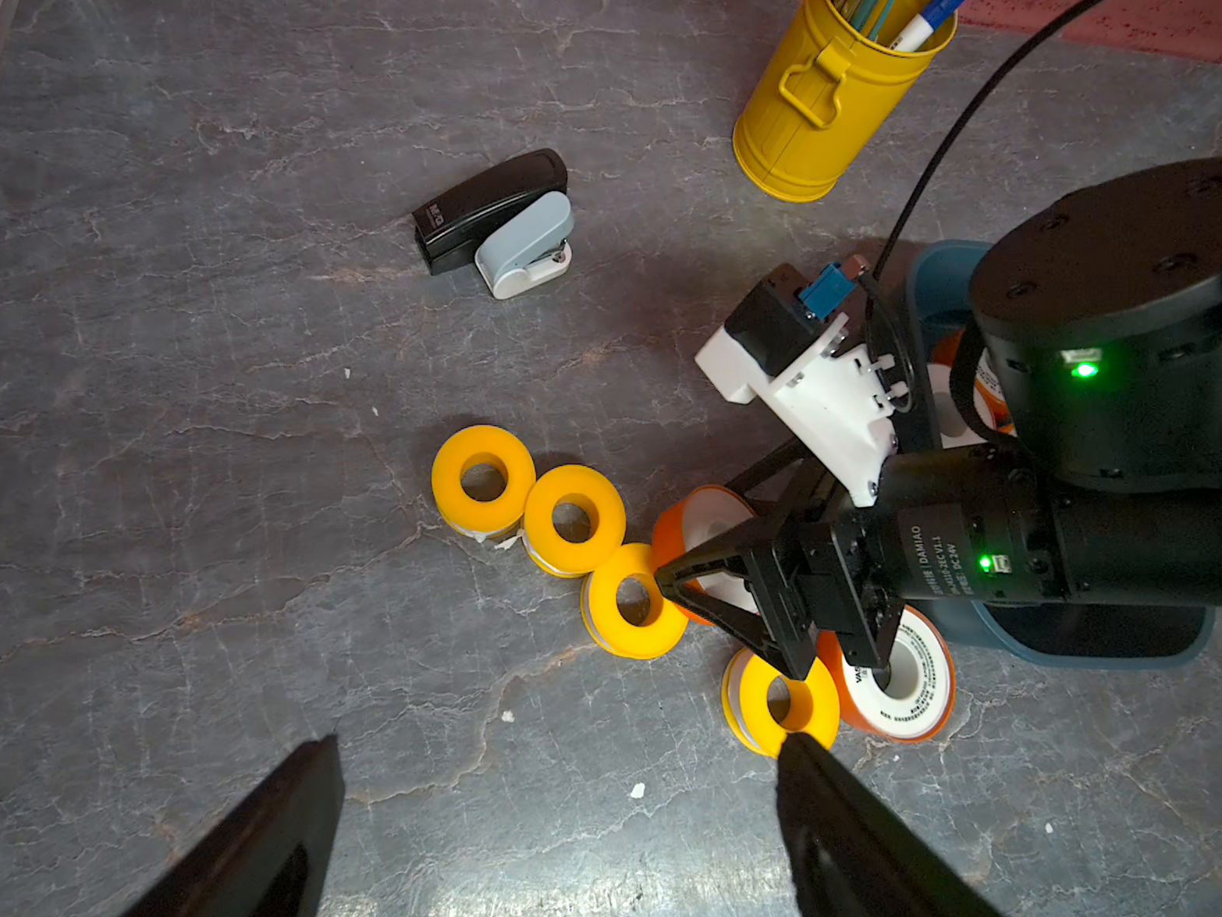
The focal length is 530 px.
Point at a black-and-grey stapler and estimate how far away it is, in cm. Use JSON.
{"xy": [495, 222], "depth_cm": 33.2}
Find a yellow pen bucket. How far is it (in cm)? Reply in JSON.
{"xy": [834, 83], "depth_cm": 32.9}
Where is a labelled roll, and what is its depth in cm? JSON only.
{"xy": [907, 710], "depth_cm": 29.5}
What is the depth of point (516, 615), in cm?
30.0
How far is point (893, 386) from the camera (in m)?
0.215
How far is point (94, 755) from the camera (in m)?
0.253
